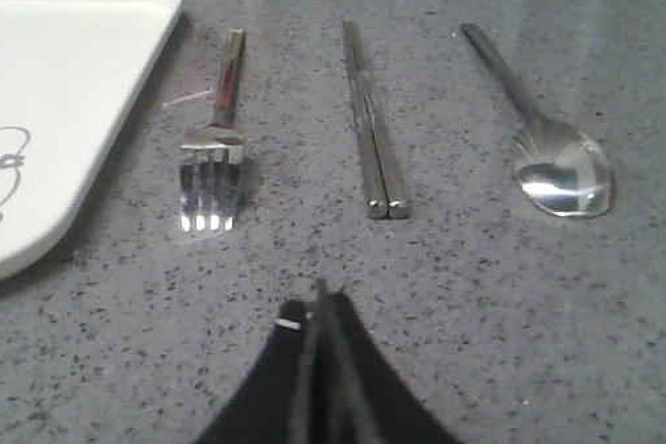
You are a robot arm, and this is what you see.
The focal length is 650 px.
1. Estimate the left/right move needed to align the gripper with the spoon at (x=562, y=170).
Right 3.7 in
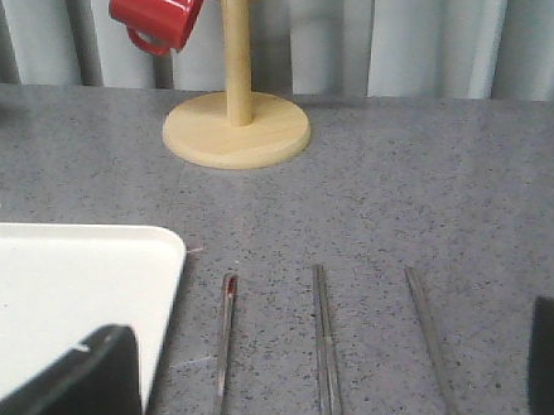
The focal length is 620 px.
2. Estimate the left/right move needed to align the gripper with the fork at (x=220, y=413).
Left 2.6 in
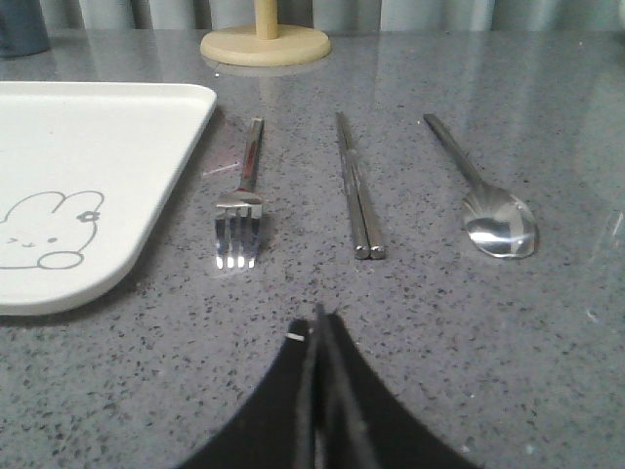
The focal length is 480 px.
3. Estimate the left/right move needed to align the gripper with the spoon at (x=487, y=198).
Right 3.7 in
